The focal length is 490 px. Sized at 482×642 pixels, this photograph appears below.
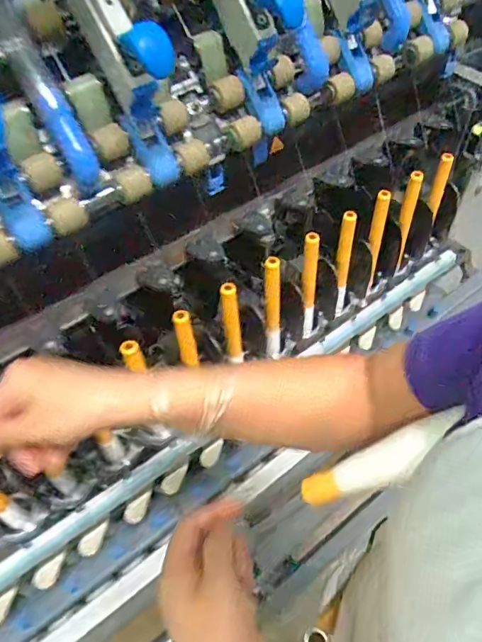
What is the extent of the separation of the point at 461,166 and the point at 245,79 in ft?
1.87

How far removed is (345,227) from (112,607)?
73.7cm

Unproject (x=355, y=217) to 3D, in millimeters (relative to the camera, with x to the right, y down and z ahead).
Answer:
(157, -143, 676)

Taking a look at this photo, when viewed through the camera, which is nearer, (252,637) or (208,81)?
(252,637)

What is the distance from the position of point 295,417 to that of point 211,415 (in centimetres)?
6.7

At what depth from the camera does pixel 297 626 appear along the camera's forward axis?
3.553 ft

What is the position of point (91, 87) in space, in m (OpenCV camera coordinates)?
(-0.137, -0.213, 0.450)

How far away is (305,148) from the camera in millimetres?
636

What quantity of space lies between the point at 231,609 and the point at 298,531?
33.79 inches

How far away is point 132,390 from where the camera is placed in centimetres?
37.0

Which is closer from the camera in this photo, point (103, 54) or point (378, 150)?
point (103, 54)

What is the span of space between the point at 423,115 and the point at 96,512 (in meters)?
0.70

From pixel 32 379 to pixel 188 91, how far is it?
341 millimetres

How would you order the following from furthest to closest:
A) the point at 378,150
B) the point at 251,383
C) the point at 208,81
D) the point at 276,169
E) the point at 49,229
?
the point at 378,150, the point at 276,169, the point at 208,81, the point at 49,229, the point at 251,383

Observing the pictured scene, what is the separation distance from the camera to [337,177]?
2.200ft

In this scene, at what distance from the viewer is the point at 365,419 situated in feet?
1.27

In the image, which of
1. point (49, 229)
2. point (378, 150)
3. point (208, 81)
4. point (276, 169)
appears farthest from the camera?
point (378, 150)

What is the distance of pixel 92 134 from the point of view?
1.487 feet

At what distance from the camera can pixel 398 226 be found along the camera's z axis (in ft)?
2.53

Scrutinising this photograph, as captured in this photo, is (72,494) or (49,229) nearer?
(49,229)

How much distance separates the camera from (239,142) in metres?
0.53

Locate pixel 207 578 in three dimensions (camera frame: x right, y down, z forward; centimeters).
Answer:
(-2.2, 16.8, 32.0)

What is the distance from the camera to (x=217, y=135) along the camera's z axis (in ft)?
1.72
